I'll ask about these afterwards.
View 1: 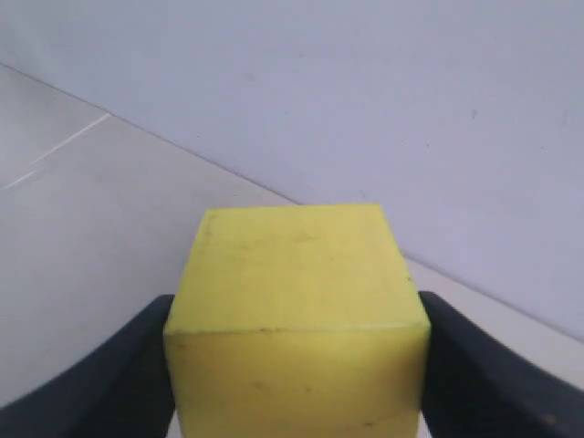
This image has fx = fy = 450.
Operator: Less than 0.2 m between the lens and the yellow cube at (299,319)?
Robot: yep
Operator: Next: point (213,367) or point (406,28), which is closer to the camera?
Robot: Looks like point (213,367).
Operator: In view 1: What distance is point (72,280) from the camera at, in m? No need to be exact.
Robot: That's 0.43 m.
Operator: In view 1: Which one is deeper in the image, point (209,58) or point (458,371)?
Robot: I'd go with point (209,58).
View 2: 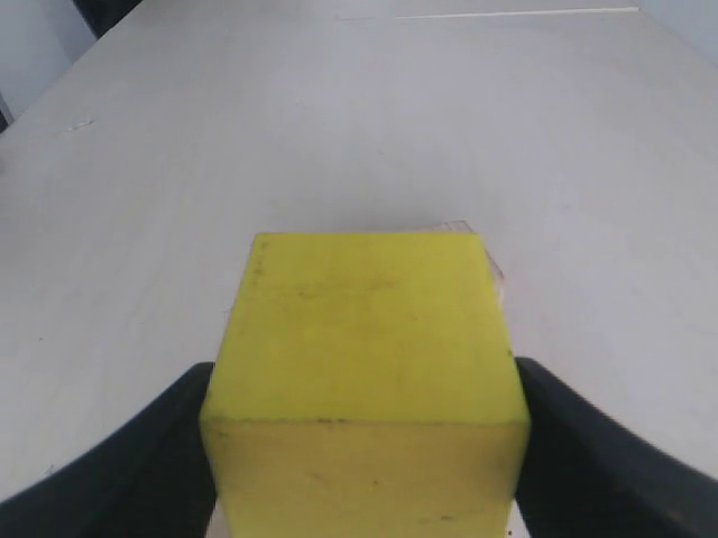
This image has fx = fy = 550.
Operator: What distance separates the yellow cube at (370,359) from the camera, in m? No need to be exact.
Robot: About 0.10 m from the camera.
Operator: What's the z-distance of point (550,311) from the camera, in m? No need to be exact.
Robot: Approximately 0.32 m.
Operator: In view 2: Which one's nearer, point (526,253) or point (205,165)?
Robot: Pretty sure it's point (526,253).
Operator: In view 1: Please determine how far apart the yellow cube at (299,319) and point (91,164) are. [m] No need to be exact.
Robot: They're about 0.60 m apart.
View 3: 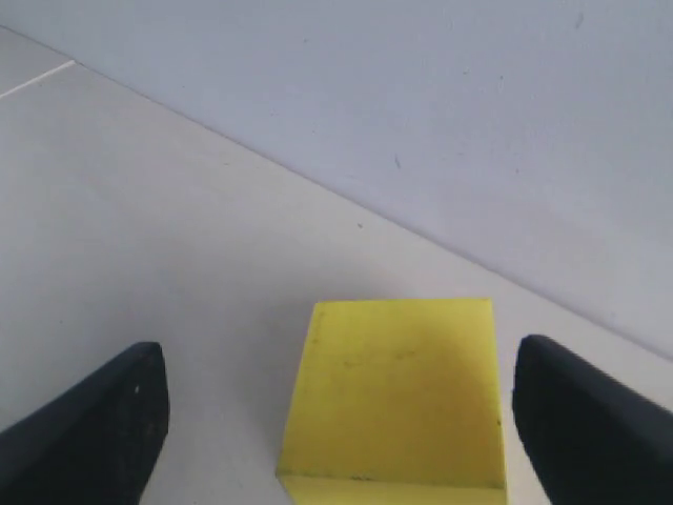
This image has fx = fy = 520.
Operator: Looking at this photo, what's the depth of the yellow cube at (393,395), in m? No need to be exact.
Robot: Looks like 0.14 m.
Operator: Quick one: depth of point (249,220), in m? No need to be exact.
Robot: 0.33 m from the camera.
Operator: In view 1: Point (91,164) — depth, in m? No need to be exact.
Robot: I'd say 0.63 m.
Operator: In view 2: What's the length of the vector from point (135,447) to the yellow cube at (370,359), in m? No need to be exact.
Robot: Looks like 0.04 m.
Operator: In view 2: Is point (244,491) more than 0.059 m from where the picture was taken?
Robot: yep
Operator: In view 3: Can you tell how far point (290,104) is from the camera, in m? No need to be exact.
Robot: About 0.32 m from the camera.
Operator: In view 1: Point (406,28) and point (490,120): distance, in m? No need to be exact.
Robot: Around 0.05 m, point to point.
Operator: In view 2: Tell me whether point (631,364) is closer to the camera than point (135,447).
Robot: nope
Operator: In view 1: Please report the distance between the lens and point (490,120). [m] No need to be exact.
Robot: 0.19 m, roughly.
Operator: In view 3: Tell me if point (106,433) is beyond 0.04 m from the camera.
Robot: yep
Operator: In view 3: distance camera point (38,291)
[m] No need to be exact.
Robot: About 0.32 m from the camera.
